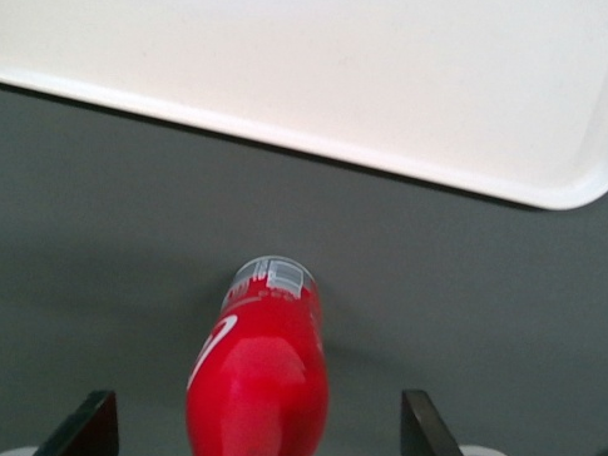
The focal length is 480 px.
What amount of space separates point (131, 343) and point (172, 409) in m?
0.049

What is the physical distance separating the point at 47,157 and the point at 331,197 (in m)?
0.157

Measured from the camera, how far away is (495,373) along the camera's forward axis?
0.290 meters

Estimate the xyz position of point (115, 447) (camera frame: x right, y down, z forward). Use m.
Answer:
(-0.055, 0.064, 0.137)

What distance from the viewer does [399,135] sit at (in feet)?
0.851

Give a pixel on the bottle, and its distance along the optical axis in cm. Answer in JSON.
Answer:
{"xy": [256, 391], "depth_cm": 15.5}

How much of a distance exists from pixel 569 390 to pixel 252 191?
22.3 cm

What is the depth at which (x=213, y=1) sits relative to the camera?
24.3 cm

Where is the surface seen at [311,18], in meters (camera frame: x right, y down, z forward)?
(0.004, -0.107, 0.246)

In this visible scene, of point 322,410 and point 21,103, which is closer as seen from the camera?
point 322,410

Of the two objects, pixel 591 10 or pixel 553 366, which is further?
pixel 553 366

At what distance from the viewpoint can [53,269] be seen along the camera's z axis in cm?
27.1

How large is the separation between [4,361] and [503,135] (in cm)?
31.6

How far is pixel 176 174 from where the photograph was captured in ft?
0.857

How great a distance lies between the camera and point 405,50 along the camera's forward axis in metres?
0.250

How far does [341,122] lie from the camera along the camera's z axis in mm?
257

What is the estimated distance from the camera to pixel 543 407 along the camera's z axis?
0.968 ft

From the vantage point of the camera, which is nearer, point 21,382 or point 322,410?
point 322,410
